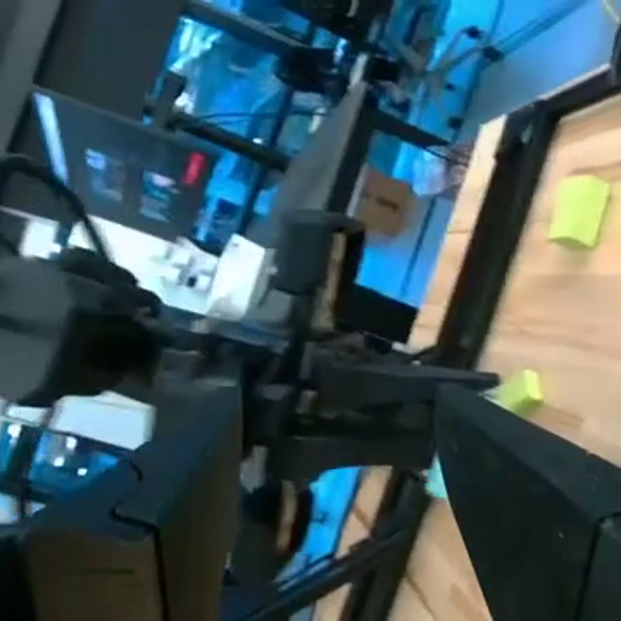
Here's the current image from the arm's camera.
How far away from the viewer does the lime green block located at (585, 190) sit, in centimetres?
Around 50.8 cm.

